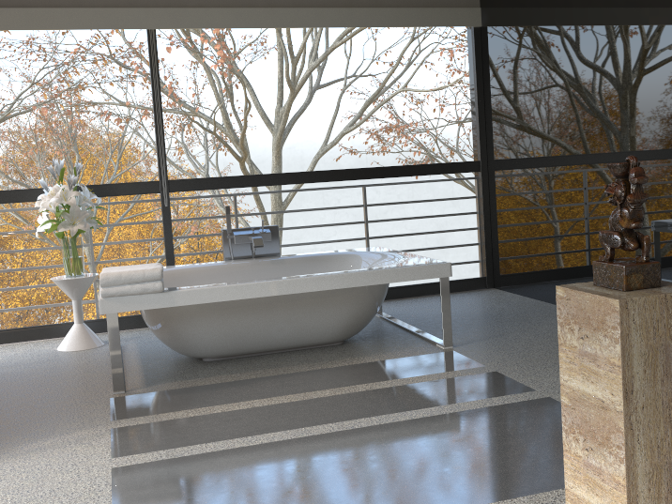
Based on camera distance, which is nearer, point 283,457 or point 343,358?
point 283,457

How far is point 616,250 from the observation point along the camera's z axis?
5.20m

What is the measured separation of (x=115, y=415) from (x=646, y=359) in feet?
8.62

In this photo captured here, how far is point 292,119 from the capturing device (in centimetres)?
1956

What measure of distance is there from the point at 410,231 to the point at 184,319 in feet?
13.9

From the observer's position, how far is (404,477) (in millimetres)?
2921

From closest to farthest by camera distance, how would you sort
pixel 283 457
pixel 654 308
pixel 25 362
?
pixel 654 308 → pixel 283 457 → pixel 25 362

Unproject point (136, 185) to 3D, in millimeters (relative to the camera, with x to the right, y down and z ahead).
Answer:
(-1460, -491, 6186)

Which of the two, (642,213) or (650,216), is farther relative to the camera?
(650,216)

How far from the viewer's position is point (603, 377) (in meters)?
2.27

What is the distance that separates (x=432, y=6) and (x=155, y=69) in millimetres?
2251

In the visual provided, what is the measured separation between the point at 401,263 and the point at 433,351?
0.55 metres

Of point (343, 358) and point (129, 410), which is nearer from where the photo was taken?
point (129, 410)

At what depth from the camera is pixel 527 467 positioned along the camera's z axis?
9.55ft

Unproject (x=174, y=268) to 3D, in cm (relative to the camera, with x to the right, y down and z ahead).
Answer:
(-107, 11, 557)

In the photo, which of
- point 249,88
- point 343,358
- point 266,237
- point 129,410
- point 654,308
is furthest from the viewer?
point 249,88

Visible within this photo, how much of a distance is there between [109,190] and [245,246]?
112cm

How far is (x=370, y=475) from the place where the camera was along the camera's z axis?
2966mm

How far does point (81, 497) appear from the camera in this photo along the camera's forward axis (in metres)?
2.98

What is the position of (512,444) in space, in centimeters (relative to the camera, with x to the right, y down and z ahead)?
(68, 73, 316)

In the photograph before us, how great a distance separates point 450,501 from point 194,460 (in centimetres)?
109

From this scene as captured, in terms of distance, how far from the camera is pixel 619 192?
2321 mm

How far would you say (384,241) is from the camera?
8.48 meters
